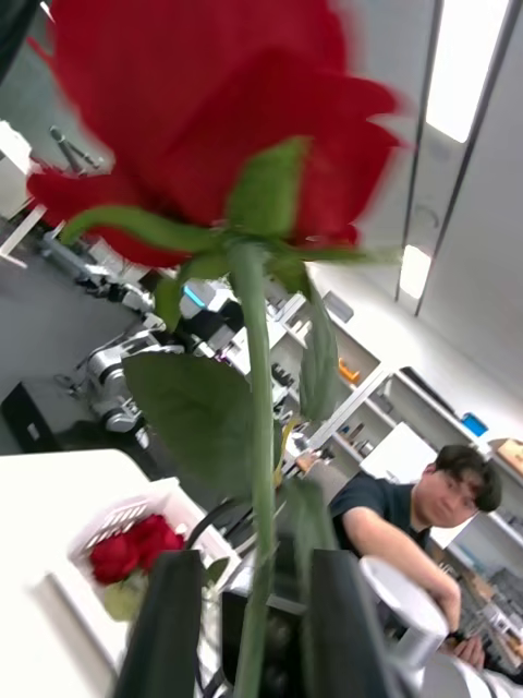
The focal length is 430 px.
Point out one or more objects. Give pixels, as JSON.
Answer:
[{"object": "green stem", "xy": [260, 458]}, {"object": "large red rose", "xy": [208, 110]}]

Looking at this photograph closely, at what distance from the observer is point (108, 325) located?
5026 millimetres

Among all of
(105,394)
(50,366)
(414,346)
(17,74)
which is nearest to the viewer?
(105,394)

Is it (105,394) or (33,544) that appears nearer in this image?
(33,544)

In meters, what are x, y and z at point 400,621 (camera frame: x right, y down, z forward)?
(0.085, 0.164, 0.255)

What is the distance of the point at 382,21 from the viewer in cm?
243.5

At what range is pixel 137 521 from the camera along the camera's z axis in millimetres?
751

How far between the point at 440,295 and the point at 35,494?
478.6 cm

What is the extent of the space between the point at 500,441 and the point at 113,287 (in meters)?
4.993

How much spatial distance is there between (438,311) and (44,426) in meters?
4.565

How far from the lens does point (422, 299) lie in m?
5.291

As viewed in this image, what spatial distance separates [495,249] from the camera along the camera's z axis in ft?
10.851

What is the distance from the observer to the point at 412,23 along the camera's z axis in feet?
7.540

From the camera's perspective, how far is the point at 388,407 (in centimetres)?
560.8

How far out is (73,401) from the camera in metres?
2.405

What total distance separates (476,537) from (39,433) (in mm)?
4825

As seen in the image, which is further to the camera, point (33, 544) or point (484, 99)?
point (484, 99)

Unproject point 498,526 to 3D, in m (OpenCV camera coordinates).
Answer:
(2.710, 2.006, 4.791)
